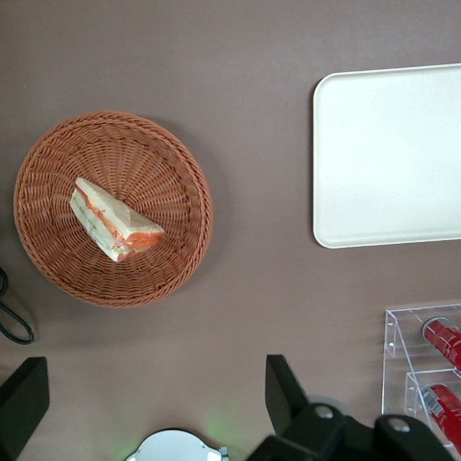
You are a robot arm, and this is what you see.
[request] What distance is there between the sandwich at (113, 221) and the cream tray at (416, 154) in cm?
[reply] 46.5
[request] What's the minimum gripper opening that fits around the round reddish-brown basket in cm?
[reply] 29.2
